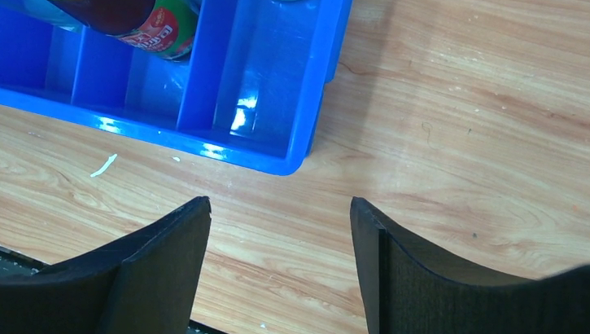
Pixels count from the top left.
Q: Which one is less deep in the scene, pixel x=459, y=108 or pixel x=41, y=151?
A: pixel x=459, y=108
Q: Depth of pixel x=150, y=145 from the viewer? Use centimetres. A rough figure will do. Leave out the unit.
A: 31
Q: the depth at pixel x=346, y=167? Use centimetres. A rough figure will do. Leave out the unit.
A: 28
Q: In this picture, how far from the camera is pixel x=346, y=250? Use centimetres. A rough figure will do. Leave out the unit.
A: 29
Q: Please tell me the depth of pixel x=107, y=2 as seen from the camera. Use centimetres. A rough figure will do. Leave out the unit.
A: 18
